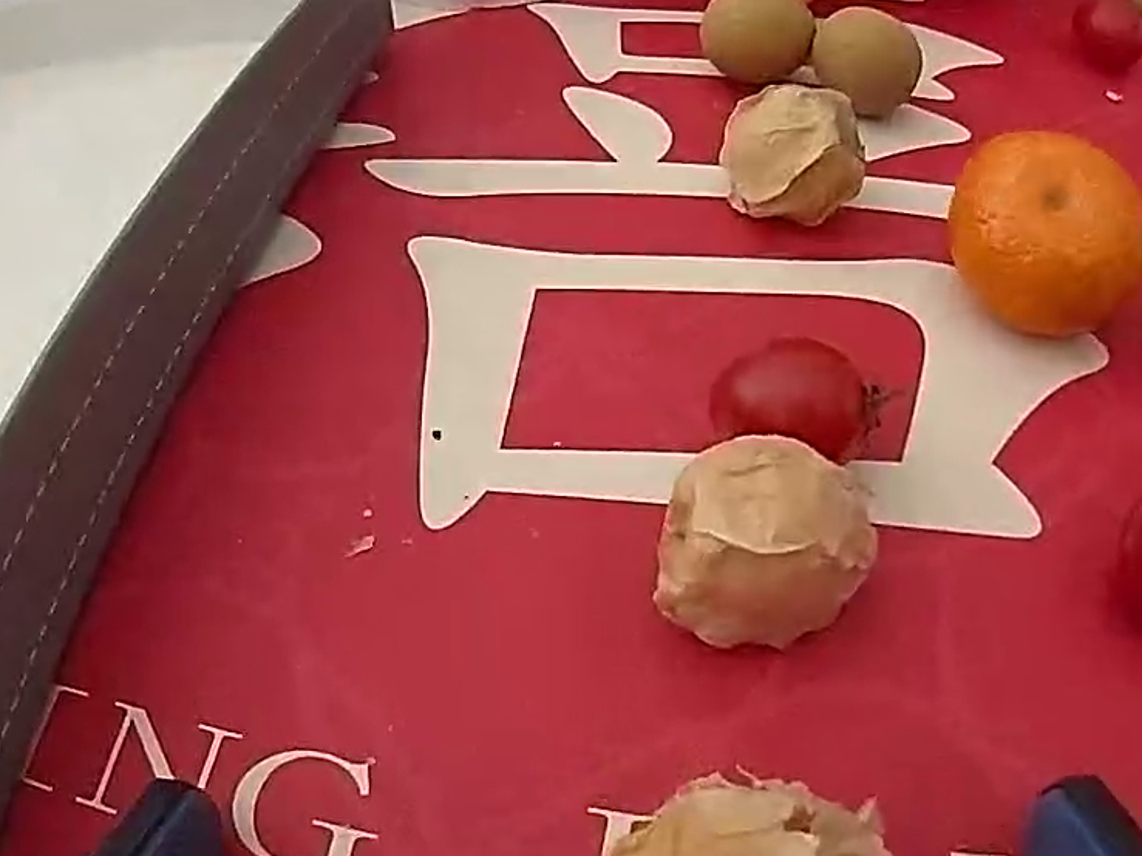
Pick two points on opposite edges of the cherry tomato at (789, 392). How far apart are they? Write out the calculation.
Real span ≈ 2.5 cm
Opposite edges: (716, 377), (885, 413)
Span in pixels = √((885 - 716)² + (413 - 377)²) = 173 px
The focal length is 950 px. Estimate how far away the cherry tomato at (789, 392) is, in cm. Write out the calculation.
Distance = focal length · real span / span in pixels = 950 · 2.5 / 173 = 13.7 cm
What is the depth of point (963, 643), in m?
0.127
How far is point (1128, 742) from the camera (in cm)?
11.7
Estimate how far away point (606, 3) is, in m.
0.243
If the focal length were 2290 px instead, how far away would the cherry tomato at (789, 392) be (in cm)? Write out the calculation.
Distance = focal length · real span / span in pixels = 2290 · 2.5 / 173 = 33.1 cm
